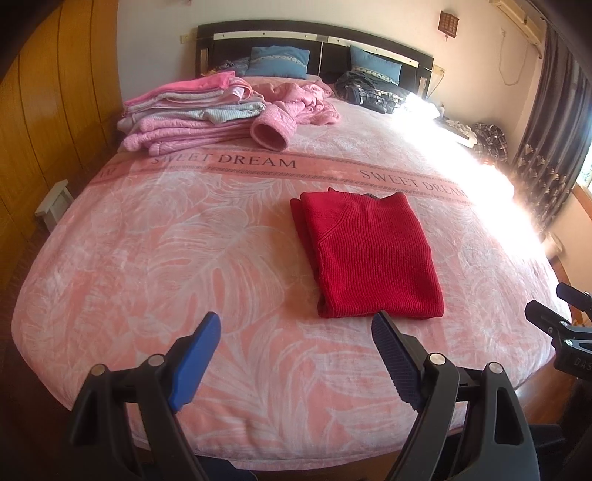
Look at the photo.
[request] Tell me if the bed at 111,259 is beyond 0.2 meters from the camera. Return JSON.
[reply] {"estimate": true}
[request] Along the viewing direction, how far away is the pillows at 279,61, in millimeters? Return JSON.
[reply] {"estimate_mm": 1144}
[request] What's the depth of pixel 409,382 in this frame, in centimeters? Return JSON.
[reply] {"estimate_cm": 7.0}
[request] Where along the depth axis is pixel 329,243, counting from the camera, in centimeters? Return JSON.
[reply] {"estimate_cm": 34.1}
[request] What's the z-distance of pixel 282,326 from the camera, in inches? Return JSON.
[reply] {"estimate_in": 11.6}
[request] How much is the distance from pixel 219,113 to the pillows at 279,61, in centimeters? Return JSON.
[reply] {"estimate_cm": 109.8}
